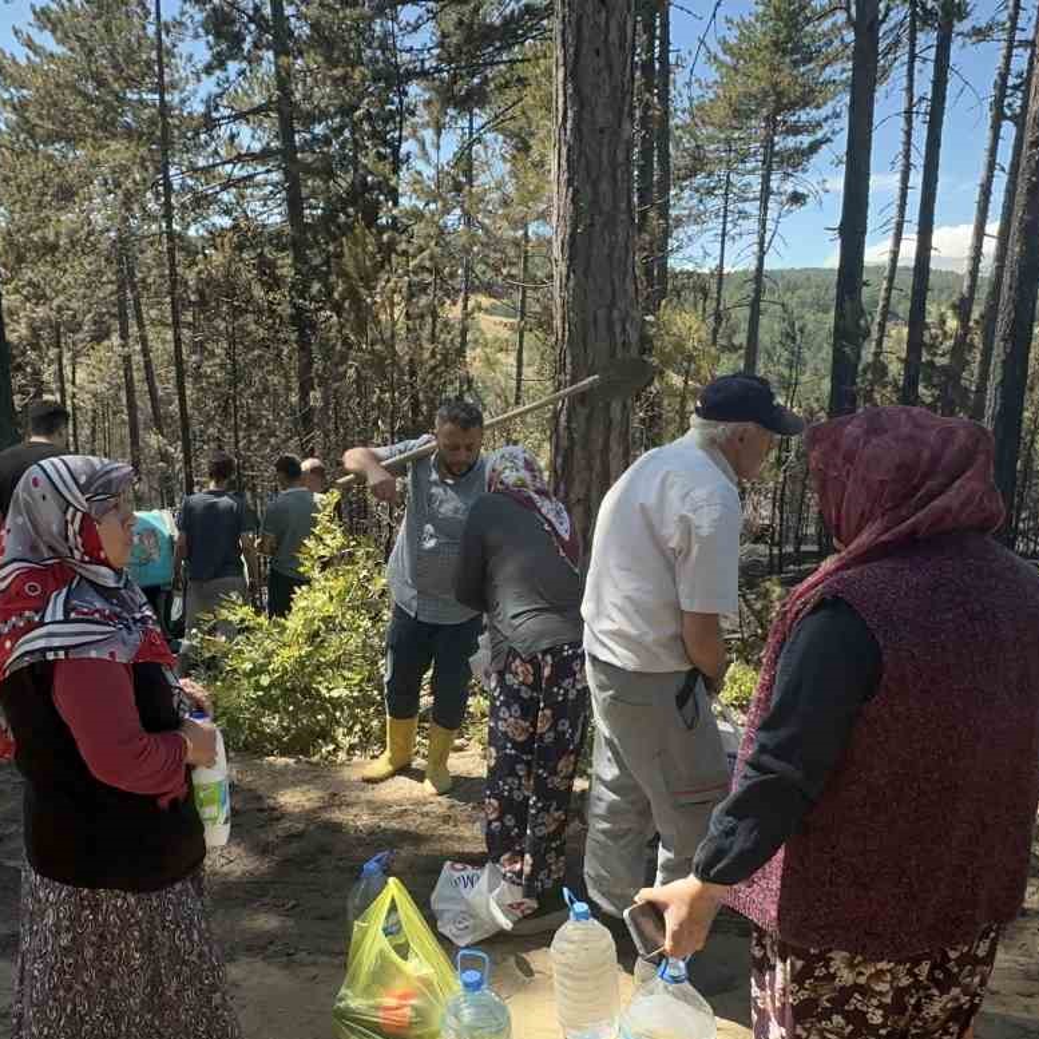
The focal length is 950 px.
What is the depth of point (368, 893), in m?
3.379
